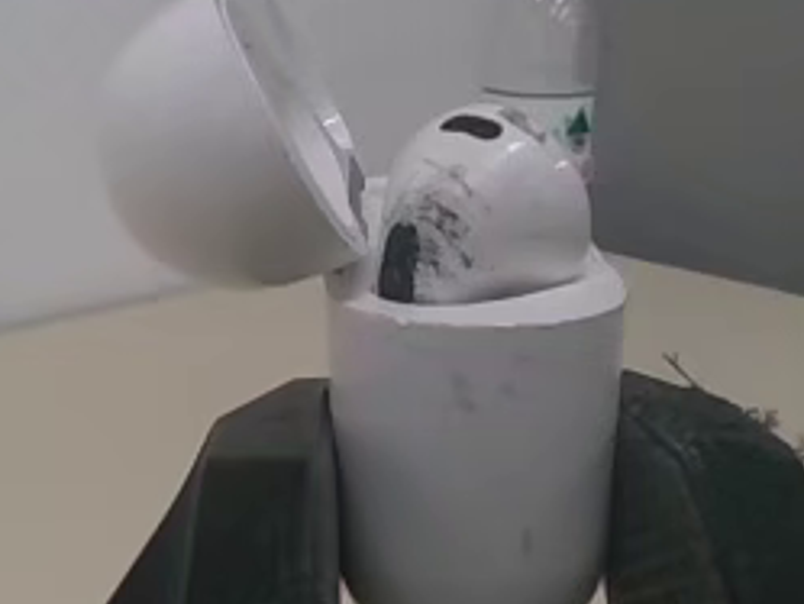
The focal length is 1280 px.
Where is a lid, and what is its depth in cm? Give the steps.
Position in the image: (224, 143)
Edges: (155, 17), (287, 280)
Span in the image = √((287 − 155)² + (280 − 17)²) = 294 px
True span ≈ 1.8 cm
Depth = focal length × true span ÷ span in the image = 1280 × 1.8 ÷ 294 = 7.8 cm
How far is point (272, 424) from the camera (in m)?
0.09
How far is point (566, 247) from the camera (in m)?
0.08
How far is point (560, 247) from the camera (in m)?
0.08
